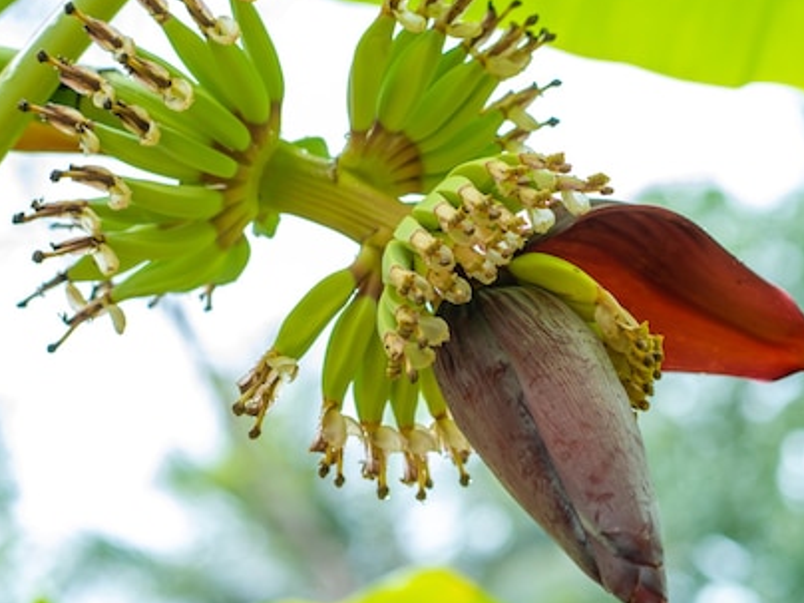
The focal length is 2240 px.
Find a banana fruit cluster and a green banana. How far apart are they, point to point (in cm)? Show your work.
Banana fruit cluster: at (357, 196), depth ≈ 134.3 cm
Green banana: at (188, 118), depth ≈ 130.2 cm
Gap across the image ≈ 10.5 cm
Depth gap = 134.3 - 130.2 = 4.1 cm
Distance = √(gap across the image² + depth gap²) = √(10.5² + 4.1²) = 11.3 cm
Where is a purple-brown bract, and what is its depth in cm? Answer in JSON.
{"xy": [556, 434], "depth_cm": 113.4}
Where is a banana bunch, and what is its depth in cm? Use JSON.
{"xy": [166, 150], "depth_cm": 128.6}
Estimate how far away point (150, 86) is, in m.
1.26
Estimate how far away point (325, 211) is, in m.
1.34
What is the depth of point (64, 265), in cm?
128.2
